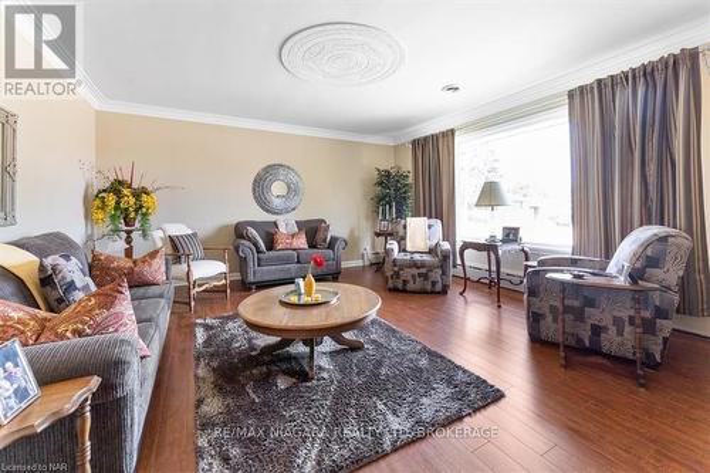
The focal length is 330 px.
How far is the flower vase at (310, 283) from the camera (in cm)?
226.6
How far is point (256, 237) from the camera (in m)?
4.363
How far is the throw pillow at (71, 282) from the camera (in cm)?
163.4
